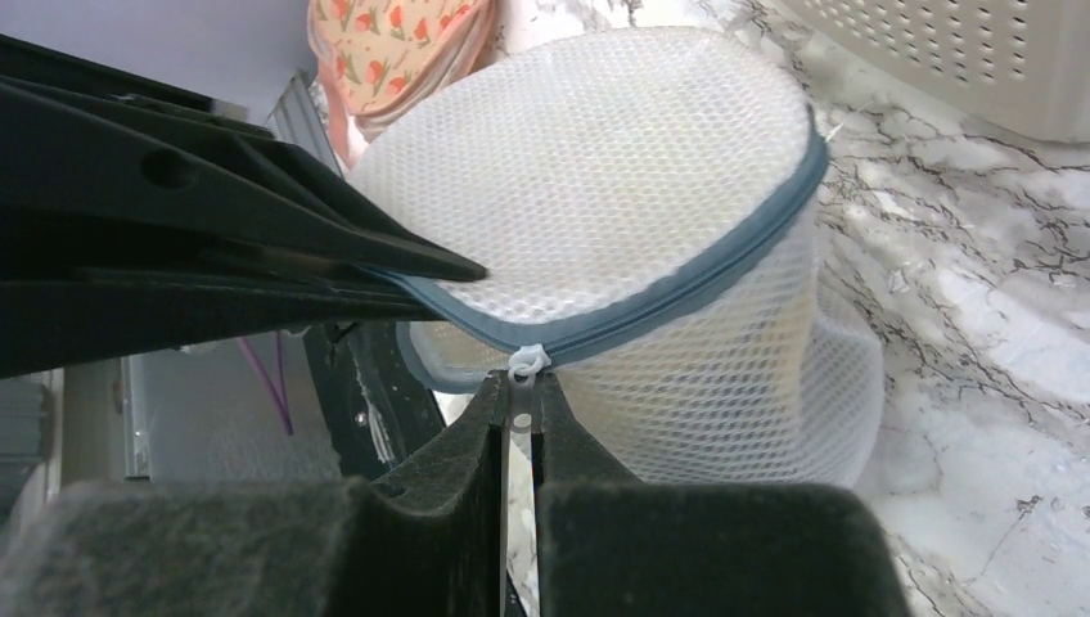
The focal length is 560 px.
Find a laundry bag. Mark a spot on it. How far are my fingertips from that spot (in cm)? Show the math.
Where the fingertips would meet: pixel (523, 381), depth ≈ 14.9 cm
Laundry bag: pixel (611, 166), depth ≈ 16.8 cm
Ahead = object depth - fingertip depth = 16.8 - 14.9 = 1.9 cm
Right of the fingertips ≈ 2.5 cm
Down from the fingertips ≈ -6.2 cm
Straight-line distance = sqrt(ahead^2 + right^2 + down^2) = sqrt(1.9^2 + 2.5^2 + (-6.2)^2) = 6.9 cm
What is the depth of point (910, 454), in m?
0.234
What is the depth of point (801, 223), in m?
0.153
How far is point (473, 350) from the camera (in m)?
0.164
